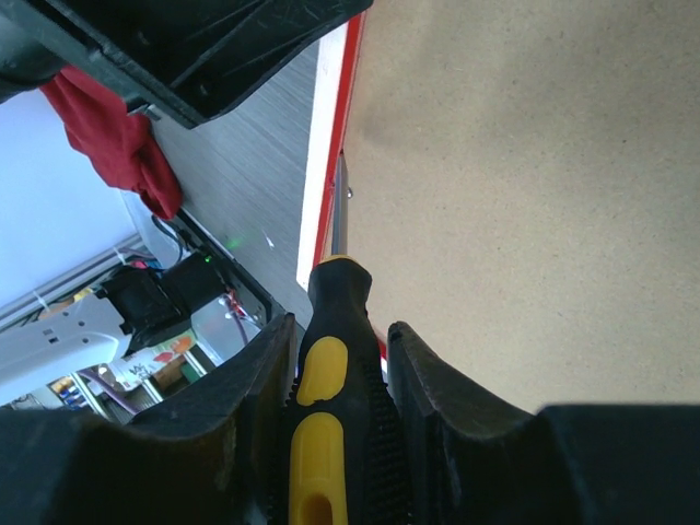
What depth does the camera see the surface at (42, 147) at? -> Approx. 65.9 cm.
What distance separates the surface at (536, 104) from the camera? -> Approx. 16.7 cm.
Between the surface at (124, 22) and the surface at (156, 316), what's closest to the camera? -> The surface at (124, 22).
